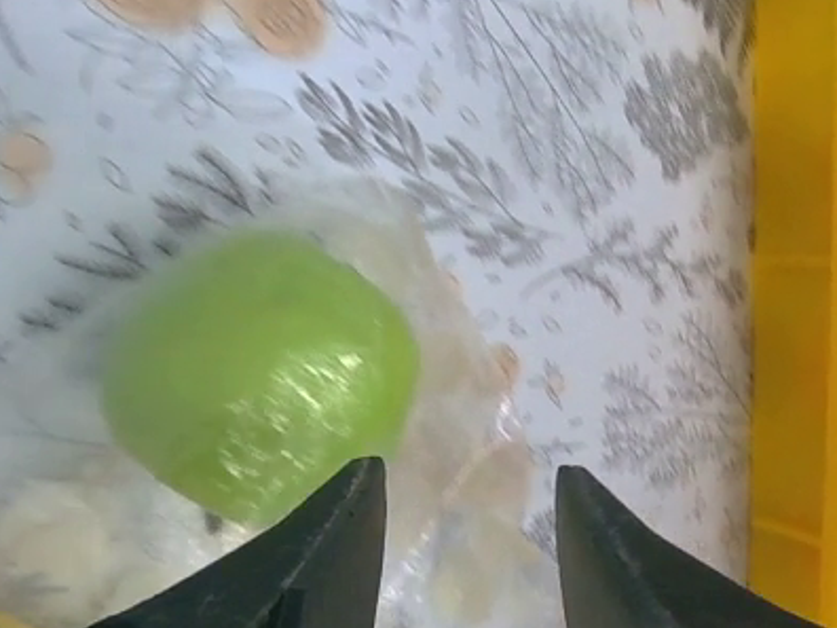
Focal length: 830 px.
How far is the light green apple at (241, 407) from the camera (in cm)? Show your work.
Real span ≈ 6.9 cm
Opposite edges: (179, 491), (346, 265)
Span in pixels = sqrt((346 - 179)^2 + (491 - 265)^2) = 281 px
Distance = focal length * real span / span in pixels = 830 * 6.9 / 281 = 20.4 cm
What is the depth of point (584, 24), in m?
0.318
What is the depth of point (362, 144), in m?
0.274
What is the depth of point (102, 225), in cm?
23.4
